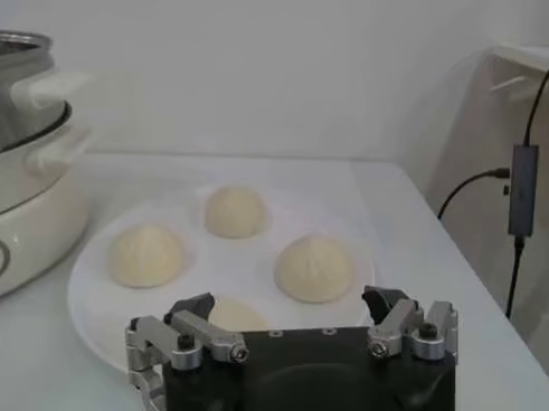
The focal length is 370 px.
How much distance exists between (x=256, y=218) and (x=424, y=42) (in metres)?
0.36

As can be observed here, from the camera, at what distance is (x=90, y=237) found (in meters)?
0.45

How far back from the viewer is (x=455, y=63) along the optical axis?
55.7 cm

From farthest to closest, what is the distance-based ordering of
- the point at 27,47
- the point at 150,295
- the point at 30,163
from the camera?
1. the point at 27,47
2. the point at 150,295
3. the point at 30,163

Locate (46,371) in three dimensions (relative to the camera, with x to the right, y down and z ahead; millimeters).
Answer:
(-184, 134, 290)

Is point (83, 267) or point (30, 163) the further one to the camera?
point (83, 267)

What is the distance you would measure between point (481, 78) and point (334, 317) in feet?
1.48

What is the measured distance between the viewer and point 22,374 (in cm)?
28.6

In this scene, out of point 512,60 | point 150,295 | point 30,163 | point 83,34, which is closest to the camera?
point 30,163

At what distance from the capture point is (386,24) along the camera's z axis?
534mm

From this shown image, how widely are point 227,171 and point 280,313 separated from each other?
0.33 m

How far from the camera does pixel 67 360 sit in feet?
0.98

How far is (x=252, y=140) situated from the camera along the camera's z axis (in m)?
0.65

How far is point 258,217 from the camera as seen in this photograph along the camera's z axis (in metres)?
0.50

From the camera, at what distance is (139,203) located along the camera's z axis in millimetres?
523

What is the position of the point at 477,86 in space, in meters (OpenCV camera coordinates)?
(0.316, -0.184, 0.574)

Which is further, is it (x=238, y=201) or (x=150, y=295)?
(x=238, y=201)

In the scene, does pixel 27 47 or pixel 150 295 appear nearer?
pixel 150 295

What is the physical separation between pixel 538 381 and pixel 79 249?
1.569ft

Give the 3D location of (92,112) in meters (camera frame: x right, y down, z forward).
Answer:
(-0.318, -0.163, 0.638)

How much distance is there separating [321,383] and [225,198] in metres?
0.40

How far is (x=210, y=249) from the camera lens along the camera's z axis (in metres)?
0.44

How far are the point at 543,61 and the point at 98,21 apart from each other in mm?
612
